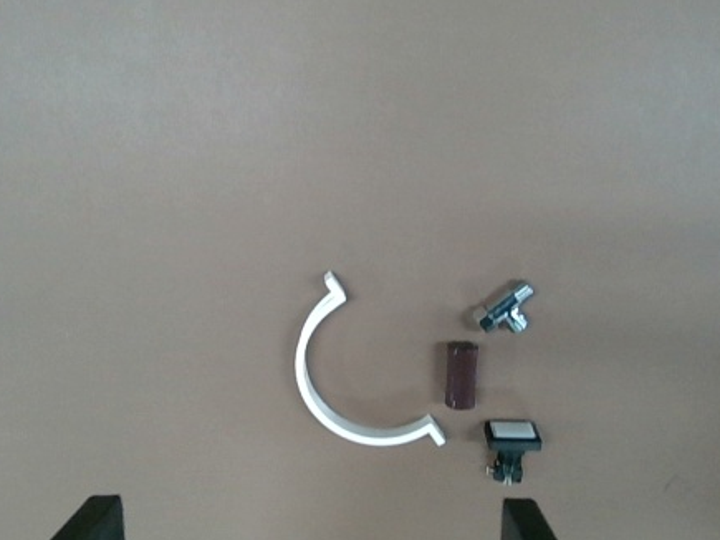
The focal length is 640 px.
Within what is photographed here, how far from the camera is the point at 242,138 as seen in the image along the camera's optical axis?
1.927 feet

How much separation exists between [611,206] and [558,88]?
118 millimetres

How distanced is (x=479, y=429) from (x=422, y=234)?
0.677 ft

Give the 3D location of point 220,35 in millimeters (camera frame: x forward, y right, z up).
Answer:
(570, -123, 206)

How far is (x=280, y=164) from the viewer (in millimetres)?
591

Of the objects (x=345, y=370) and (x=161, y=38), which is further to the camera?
(x=345, y=370)

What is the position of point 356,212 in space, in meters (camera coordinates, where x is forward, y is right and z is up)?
(0.599, -0.003, 0.053)

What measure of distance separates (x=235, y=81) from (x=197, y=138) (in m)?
0.061

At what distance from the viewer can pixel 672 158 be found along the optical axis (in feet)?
1.930

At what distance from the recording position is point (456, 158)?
1.934ft

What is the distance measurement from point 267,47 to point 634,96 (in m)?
0.330

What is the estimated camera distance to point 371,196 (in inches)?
23.49

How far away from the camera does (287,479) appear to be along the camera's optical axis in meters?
0.653

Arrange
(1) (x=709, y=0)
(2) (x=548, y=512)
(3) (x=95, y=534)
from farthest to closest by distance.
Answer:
(2) (x=548, y=512)
(1) (x=709, y=0)
(3) (x=95, y=534)

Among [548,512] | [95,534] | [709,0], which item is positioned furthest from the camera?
[548,512]

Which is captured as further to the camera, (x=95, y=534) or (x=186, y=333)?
(x=186, y=333)

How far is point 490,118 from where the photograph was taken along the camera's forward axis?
58.2cm

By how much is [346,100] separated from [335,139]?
0.119ft

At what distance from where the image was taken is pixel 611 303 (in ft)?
2.017

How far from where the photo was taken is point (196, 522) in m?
0.663

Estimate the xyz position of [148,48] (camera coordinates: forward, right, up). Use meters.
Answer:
(0.573, -0.189, 0.196)

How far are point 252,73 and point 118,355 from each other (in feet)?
0.986

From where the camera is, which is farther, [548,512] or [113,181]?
[548,512]
